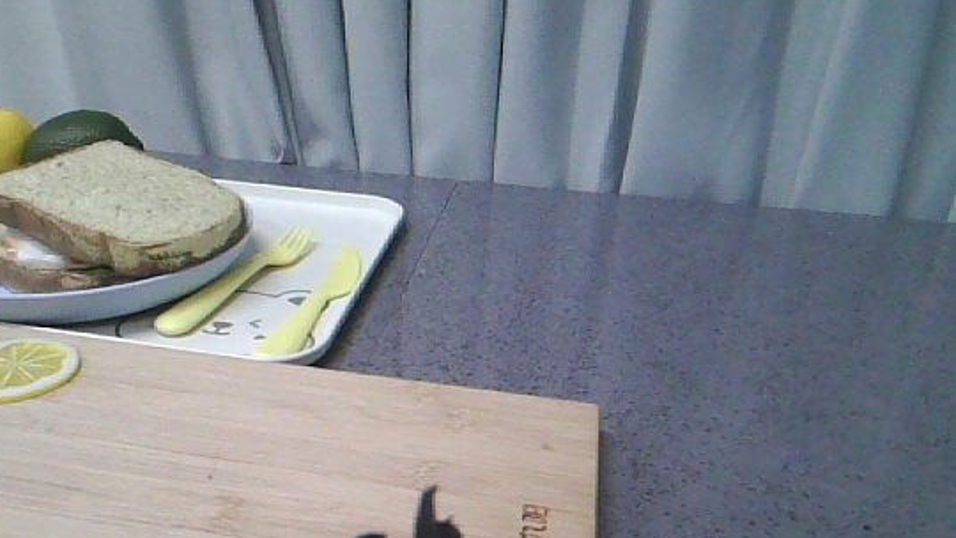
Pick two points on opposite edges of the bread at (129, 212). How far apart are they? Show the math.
Physical span ~ 14.4 cm
Endpoints: (11, 169), (226, 248)
Apparent span = sqrt((226 - 11)**2 + (248 - 169)**2) = 229 px
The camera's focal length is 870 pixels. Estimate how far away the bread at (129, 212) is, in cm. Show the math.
Depth = focal length * physical span / apparent span = 870 * 14.4 / 229 = 54.7 cm
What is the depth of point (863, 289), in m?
0.582
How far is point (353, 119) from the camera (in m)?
0.763
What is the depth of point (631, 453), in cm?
41.4
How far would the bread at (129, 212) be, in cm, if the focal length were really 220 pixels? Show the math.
Depth = focal length * physical span / apparent span = 220 * 14.4 / 229 = 13.8 cm
